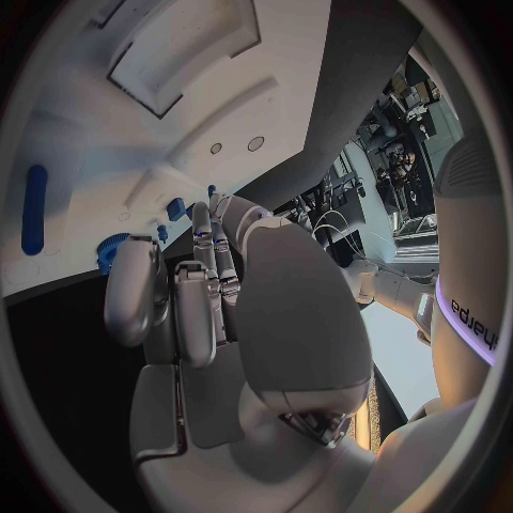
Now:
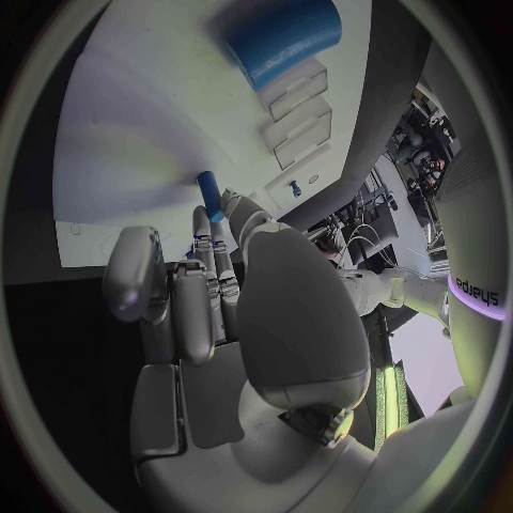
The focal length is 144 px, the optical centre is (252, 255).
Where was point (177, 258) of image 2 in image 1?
[91, 266]
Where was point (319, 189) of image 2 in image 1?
[274, 163]
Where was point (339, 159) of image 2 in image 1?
[300, 119]
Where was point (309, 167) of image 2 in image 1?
[242, 122]
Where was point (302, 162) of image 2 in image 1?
[227, 112]
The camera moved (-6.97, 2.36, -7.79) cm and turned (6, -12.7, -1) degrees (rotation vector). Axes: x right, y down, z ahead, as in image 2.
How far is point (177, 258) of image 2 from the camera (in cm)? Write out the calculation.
Same point in image 1: (91, 266)
Lens distortion: too large to triangulate
Estimated depth ≈ 27.4 cm
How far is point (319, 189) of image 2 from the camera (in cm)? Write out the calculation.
Same point in image 1: (274, 163)
Lens distortion: too large to triangulate
Estimated depth ≈ 30.6 cm
